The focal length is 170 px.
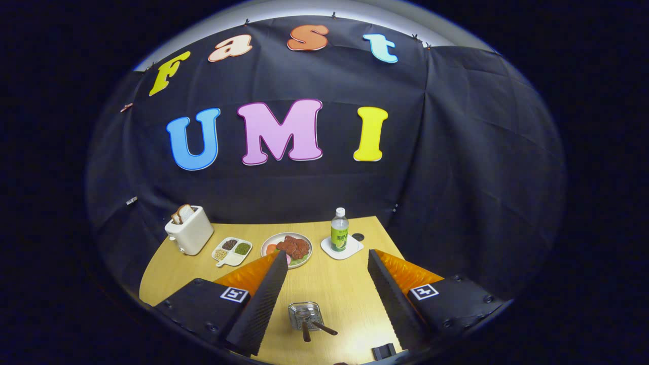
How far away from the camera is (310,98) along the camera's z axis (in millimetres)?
617

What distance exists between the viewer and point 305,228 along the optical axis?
31.41 inches

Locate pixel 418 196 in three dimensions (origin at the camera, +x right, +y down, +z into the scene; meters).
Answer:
(0.530, 0.048, 0.882)

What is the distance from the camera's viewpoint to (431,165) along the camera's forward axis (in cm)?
76.7

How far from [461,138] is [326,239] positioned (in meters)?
0.826

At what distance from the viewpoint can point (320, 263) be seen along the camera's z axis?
560 mm

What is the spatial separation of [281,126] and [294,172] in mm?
250

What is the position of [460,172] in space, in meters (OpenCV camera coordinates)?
(0.620, -0.091, 0.601)

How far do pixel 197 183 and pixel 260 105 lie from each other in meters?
0.546

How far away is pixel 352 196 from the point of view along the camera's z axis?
902 mm

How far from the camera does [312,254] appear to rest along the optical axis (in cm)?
61.1

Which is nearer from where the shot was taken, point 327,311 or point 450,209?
point 327,311

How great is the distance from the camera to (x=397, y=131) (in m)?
0.778

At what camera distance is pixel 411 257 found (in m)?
0.937

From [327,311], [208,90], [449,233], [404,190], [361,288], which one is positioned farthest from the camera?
[404,190]

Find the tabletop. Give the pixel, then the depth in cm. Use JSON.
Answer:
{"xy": [335, 289], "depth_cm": 43.4}

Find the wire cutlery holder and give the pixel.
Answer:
[305, 314]

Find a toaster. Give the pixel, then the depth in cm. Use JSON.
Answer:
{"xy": [189, 230], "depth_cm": 49.6}

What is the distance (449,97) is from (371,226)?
0.876m

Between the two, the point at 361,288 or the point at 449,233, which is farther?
the point at 449,233
